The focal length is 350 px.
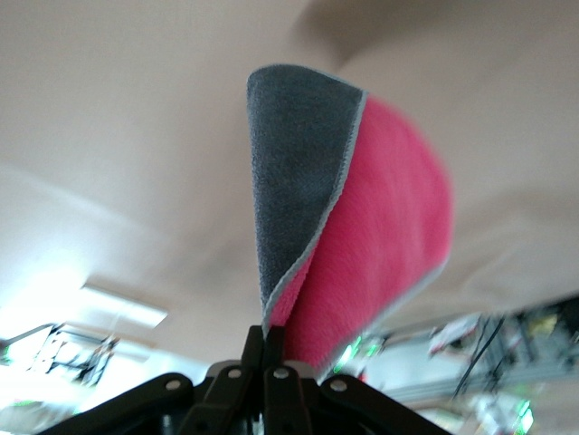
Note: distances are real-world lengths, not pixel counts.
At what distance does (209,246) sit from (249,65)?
1.305ft

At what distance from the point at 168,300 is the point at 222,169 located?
0.53m

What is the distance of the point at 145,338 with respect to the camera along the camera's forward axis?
1189 mm

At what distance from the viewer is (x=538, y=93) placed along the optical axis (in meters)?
0.40

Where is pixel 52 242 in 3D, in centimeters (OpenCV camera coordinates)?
(-52.7, 5.2, 76.2)

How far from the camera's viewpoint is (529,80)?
391 millimetres

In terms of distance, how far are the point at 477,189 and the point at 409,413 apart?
50.3 cm

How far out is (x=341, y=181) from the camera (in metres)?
0.18

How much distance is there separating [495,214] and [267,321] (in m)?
0.53

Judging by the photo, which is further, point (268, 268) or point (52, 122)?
point (52, 122)

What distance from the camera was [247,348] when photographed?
0.14m

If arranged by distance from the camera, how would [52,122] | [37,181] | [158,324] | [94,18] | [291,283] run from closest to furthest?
[291,283] → [94,18] → [52,122] → [37,181] → [158,324]

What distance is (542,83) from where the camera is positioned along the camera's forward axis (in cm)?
39.3

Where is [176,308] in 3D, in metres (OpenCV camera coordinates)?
(-0.319, 0.248, 0.968)

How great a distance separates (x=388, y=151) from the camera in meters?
0.21

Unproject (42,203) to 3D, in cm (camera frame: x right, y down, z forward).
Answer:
(-47.3, -2.9, 65.7)

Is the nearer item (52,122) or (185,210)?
(52,122)

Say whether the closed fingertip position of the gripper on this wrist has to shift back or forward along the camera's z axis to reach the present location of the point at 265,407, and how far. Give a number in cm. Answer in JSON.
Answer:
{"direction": "back", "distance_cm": 6.9}

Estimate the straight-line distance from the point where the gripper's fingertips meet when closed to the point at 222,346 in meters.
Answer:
1.09

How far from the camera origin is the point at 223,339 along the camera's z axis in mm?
1116

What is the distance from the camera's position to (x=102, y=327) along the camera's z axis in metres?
1.15

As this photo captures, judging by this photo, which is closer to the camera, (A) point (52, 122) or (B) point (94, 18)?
(B) point (94, 18)

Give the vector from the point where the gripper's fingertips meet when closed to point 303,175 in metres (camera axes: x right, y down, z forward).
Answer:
(0.017, -0.082, 0.017)

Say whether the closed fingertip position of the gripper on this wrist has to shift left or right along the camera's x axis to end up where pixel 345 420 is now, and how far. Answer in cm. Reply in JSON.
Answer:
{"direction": "right", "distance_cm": 2.7}

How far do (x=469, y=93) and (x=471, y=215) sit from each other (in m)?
0.23

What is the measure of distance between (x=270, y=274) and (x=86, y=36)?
1.340 ft

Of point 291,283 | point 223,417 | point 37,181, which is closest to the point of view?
point 223,417
